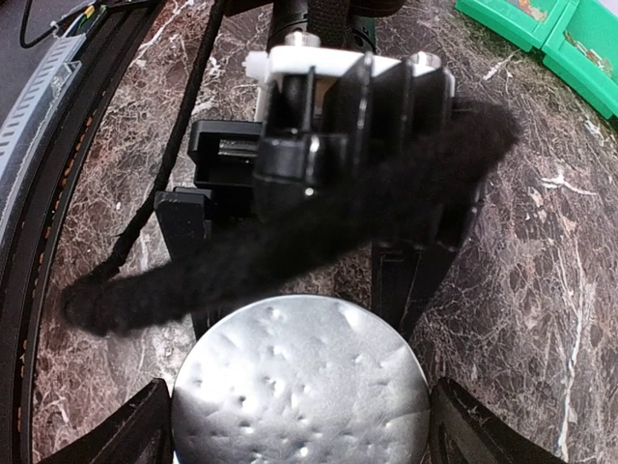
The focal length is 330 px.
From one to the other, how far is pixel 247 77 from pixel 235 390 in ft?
0.71

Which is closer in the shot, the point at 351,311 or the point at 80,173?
the point at 351,311

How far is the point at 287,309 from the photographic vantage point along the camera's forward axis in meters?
0.10

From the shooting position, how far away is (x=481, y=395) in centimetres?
14.9

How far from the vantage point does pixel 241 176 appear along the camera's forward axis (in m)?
0.13

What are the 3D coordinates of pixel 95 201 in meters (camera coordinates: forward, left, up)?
(0.188, 0.134, 0.020)

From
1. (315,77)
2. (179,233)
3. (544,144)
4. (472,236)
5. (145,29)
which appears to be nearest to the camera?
(315,77)

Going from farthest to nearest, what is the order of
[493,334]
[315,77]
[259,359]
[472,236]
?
[472,236], [493,334], [259,359], [315,77]

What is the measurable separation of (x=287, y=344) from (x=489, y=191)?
180mm

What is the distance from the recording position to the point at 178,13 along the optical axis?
27.4 centimetres

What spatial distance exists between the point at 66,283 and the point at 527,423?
0.29 m

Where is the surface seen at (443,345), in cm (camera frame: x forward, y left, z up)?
(16.1, -7.8, -6.1)

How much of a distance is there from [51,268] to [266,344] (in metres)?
0.17

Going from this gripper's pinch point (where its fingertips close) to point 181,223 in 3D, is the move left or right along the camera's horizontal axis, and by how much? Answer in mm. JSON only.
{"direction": "left", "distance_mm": 43}

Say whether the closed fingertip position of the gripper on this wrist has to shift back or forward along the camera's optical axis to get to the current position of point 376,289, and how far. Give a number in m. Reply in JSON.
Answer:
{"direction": "forward", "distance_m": 0.071}

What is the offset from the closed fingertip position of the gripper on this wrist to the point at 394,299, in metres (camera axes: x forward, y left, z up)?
(0.046, -0.041, 0.023)

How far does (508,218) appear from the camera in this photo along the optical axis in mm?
192

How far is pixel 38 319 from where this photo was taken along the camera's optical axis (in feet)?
0.51

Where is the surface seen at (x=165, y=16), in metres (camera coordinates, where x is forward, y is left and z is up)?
(0.272, 0.139, 0.222)

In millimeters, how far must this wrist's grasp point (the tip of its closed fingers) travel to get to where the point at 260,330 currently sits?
26

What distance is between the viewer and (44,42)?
10.35 inches

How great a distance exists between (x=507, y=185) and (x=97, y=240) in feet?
0.91

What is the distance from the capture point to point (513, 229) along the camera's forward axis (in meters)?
0.19

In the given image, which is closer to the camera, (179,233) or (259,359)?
(259,359)

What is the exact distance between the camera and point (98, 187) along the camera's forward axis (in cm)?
19.2

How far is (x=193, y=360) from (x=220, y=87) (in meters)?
0.20

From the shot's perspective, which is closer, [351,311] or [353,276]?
[351,311]
